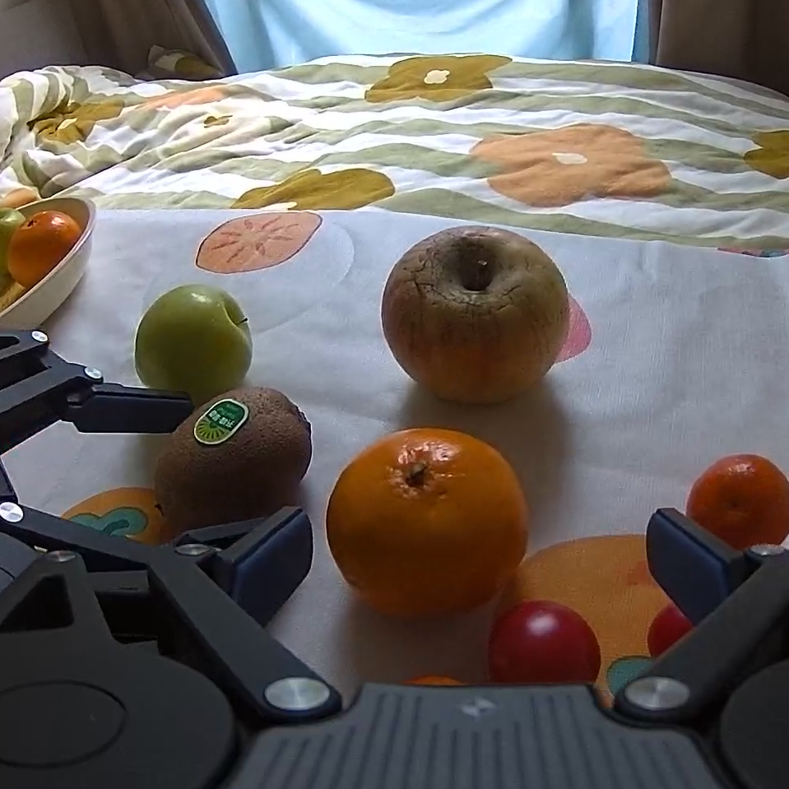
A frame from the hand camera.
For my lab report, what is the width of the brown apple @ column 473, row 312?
71 mm
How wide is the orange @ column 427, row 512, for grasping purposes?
60 mm
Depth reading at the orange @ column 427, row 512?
165 mm
